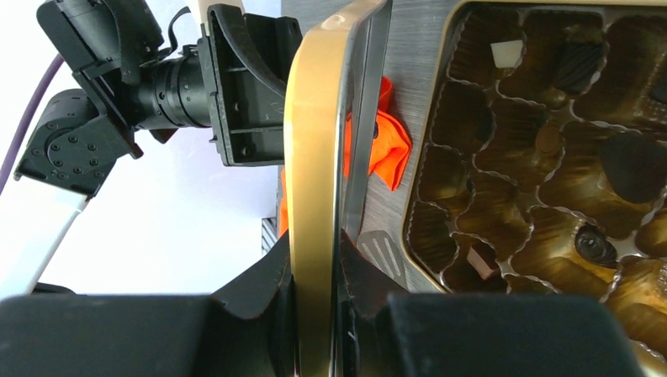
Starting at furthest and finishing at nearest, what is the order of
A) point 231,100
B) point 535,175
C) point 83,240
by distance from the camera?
point 83,240 → point 231,100 → point 535,175

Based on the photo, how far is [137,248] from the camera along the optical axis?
0.734 meters

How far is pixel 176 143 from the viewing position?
2.264 ft

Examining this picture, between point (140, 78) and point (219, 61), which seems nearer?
point (219, 61)

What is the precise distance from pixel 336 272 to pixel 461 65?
0.187 metres

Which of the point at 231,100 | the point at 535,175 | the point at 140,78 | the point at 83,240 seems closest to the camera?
the point at 535,175

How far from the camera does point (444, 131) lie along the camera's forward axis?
247 mm

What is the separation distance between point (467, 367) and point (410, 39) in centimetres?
34.6

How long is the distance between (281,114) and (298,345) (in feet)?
0.524

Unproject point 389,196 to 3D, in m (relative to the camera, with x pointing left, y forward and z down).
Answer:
(-0.060, 0.389, 0.009)

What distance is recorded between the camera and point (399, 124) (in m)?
0.350

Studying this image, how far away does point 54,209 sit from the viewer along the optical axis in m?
0.294

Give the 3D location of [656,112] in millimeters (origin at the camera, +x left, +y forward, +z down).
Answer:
(-139, 159, -33)

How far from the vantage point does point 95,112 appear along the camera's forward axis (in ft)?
0.895

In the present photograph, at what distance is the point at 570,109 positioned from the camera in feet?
0.537

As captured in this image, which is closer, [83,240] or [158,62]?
[158,62]

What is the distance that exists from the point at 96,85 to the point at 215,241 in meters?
0.593

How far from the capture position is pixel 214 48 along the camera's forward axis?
0.219 meters

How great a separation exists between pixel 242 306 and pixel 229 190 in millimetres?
740

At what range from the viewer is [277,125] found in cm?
23.6

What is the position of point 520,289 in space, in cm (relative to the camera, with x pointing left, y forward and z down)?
(-10.4, 20.6, 5.6)

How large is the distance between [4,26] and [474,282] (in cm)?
70.4

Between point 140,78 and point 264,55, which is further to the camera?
point 140,78
